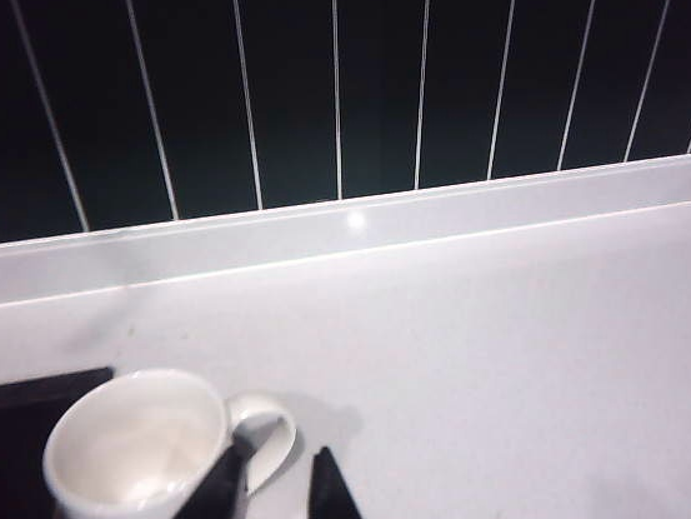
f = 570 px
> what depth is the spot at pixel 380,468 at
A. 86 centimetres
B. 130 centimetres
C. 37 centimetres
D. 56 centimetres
C. 37 centimetres
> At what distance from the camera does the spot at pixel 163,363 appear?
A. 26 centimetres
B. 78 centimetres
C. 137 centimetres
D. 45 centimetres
D. 45 centimetres
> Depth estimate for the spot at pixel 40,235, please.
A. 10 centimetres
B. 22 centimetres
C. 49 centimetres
C. 49 centimetres
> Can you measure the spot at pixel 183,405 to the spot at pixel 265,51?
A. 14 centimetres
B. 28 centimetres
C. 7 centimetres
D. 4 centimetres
B. 28 centimetres
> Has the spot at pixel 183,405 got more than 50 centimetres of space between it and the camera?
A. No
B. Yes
A. No
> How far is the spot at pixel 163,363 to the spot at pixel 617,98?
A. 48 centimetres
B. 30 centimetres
A. 48 centimetres
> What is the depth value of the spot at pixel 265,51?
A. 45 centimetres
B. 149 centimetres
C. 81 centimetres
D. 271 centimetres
A. 45 centimetres
